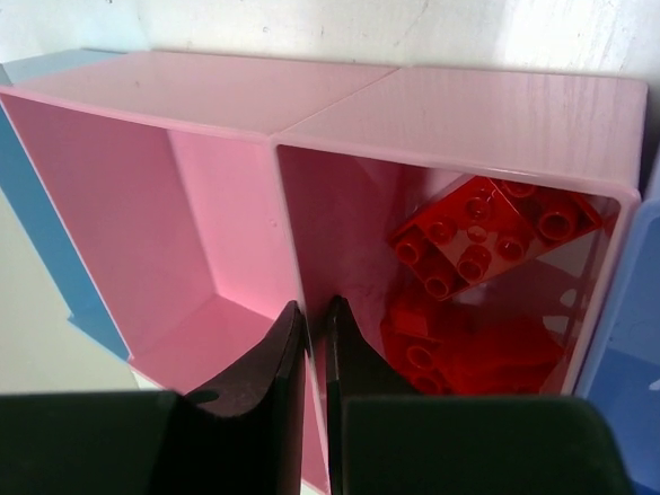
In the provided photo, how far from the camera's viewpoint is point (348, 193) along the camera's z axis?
12.9 cm

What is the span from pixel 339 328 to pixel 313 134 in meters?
0.05

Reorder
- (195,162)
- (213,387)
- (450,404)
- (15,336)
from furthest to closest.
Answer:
(15,336)
(195,162)
(213,387)
(450,404)

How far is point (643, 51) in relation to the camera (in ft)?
0.36

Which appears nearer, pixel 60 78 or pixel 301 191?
pixel 301 191

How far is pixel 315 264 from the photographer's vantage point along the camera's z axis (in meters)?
0.12

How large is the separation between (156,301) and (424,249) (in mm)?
169

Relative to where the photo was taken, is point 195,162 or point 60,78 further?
point 195,162

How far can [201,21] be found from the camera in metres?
0.20

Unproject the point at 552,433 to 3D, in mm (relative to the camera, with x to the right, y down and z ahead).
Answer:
(16, 13, 31)

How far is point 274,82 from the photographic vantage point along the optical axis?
146 mm

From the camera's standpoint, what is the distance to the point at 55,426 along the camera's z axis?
1.28 inches

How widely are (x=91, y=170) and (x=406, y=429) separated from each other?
0.21m

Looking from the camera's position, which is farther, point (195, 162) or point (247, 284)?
point (247, 284)

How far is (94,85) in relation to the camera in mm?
165

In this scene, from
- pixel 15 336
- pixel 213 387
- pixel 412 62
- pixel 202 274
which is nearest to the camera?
pixel 213 387

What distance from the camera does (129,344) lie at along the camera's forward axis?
0.808 ft

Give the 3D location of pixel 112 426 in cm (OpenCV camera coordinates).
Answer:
(-1.6, 1.3, 3.2)

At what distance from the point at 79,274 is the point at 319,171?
0.750ft

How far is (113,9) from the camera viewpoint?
226mm

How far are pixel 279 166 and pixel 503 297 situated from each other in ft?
0.33

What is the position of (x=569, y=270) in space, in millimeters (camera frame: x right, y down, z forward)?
(77, 7, 142)

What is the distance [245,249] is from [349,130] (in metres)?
0.15
